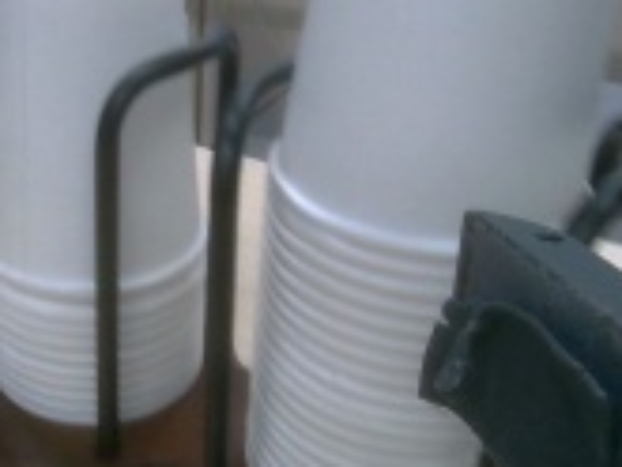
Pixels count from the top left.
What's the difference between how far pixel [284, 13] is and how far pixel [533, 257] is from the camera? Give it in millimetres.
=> About 1651mm.
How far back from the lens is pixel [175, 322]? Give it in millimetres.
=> About 250mm.
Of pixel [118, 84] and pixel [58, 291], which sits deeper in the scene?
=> Pixel [58, 291].
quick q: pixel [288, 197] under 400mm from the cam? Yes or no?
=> Yes.
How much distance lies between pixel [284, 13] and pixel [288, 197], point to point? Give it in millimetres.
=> About 1616mm.
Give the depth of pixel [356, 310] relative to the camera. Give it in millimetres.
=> About 189mm.
